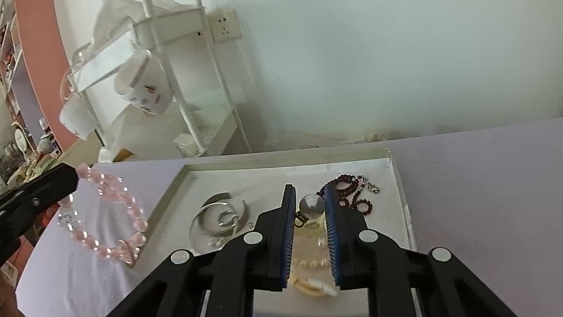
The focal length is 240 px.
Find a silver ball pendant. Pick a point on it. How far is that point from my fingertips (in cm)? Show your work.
Where the fingertips would meet: pixel (312, 196), depth ≈ 12.9 cm
Silver ball pendant: pixel (312, 207), depth ≈ 12.0 cm
Ahead = object depth − fingertip depth = 12.0 − 12.9 = -0.9 cm
Right of the fingertips ≈ 0.0 cm
Down from the fingertips ≈ 0.3 cm
Total distance = √(ahead² + right² + down²) = √((-0.9)² + 0.0² + 0.3²) = 0.9 cm
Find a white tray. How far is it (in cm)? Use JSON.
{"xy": [396, 186], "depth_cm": 24.5}
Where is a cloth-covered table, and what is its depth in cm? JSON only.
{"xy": [505, 209], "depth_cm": 18.4}
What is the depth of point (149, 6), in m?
0.327
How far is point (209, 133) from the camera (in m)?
0.562
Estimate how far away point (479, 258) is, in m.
0.154
